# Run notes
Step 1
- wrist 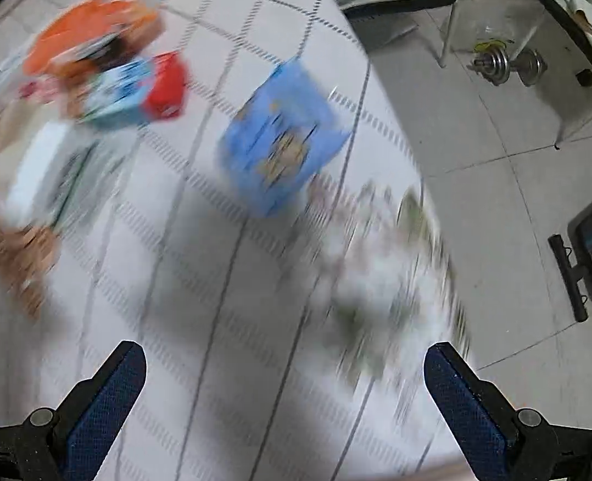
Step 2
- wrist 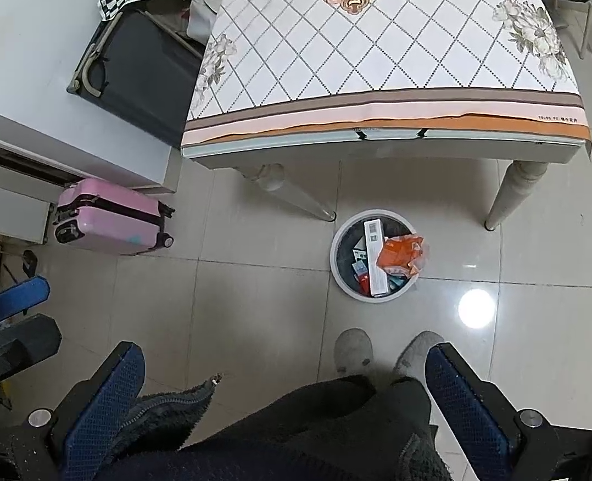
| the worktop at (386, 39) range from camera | 19 inches. |
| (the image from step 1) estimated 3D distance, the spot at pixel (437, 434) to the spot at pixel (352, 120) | 9 inches. |
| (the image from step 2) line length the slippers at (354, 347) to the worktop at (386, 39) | 37 inches. |
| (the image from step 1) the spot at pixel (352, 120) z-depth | 10 inches. |
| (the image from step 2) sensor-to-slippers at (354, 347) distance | 44 inches. |
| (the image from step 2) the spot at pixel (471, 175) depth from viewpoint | 43 inches. |
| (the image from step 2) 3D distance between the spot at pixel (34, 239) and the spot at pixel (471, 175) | 110 inches. |
